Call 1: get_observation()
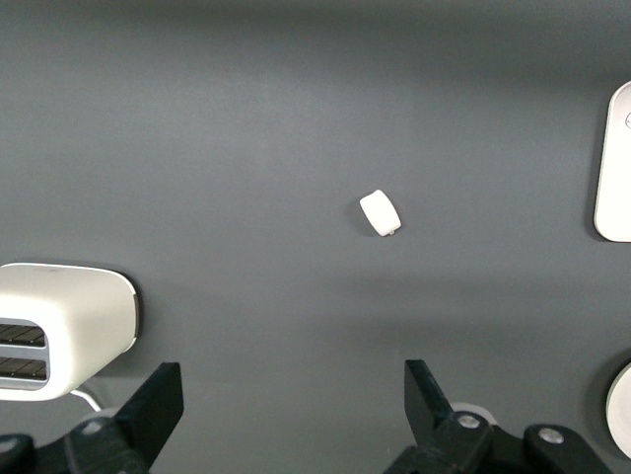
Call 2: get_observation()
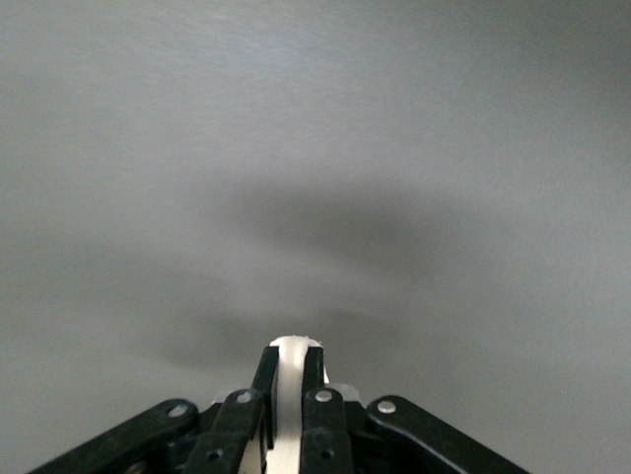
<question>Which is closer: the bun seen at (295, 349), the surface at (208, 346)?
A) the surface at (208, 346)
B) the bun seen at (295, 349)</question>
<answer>B</answer>
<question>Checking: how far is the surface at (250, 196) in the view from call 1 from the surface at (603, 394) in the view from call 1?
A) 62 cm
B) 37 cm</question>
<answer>A</answer>
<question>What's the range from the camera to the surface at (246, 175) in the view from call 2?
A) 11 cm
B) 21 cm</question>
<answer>B</answer>
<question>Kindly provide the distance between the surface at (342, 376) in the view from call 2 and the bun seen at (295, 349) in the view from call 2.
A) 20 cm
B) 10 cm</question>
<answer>B</answer>
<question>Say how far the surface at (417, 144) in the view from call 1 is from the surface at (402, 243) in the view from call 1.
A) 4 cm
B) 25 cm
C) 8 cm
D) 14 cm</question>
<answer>D</answer>
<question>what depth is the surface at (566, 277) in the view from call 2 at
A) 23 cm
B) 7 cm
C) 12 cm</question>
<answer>A</answer>
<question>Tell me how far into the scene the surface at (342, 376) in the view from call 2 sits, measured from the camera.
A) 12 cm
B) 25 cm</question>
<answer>B</answer>
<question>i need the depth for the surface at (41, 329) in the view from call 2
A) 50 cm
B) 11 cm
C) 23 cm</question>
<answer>C</answer>
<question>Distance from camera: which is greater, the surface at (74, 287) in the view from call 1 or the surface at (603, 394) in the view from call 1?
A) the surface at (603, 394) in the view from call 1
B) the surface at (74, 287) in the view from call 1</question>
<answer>A</answer>
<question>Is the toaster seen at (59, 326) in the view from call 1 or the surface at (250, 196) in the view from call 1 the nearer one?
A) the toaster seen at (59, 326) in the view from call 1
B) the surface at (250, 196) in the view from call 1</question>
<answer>A</answer>
